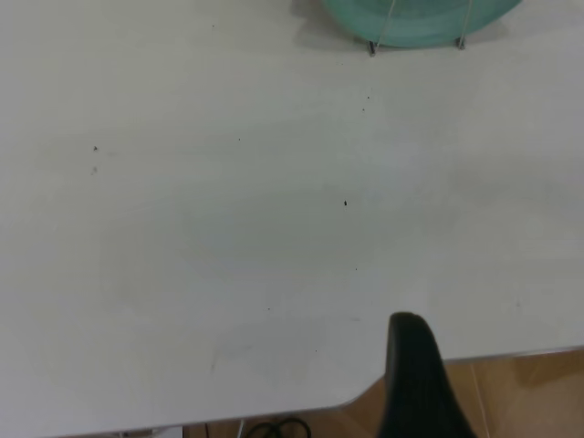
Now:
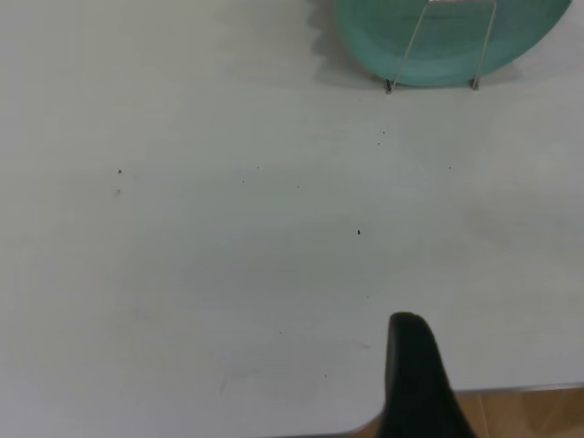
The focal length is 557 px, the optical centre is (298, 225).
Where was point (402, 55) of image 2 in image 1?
[386, 14]
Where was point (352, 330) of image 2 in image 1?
[341, 303]
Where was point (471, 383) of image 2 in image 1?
[461, 352]
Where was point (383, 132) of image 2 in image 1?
[368, 97]
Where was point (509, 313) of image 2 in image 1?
[498, 280]
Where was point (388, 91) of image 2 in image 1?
[371, 53]
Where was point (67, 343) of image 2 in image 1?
[52, 327]
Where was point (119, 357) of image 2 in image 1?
[105, 339]
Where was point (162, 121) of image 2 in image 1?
[137, 92]
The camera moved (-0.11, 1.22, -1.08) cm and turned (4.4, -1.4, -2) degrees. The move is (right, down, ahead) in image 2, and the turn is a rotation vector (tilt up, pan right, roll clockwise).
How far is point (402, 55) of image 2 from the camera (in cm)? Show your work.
Match in image 1: (386, 14)
Lens distortion: small
With the camera's turn undone = (386, 14) rotated by (-4.4, 1.4, 2) degrees = (404, 64)
Disparity in y = 64 - 55 = 9 px, too small to triangulate
Estimated depth: about 51.6 cm
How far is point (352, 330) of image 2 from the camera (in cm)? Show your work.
Match in image 1: (341, 303)
Lens distortion: small
With the camera's turn undone = (341, 303) rotated by (-4.4, 1.4, 2) degrees = (352, 349)
Disparity in y = 349 - 330 = 19 px
Pixels from centre = 349 - 225 = 124 px
Depth = (focal length * move down - pixels from centre * move ahead) / disparity = (557 * 1.22 - 124 * (-1.08)) / 19 = (679.54 - (-133.92)) / 19 = 813.46 / 19 = 42.8 cm
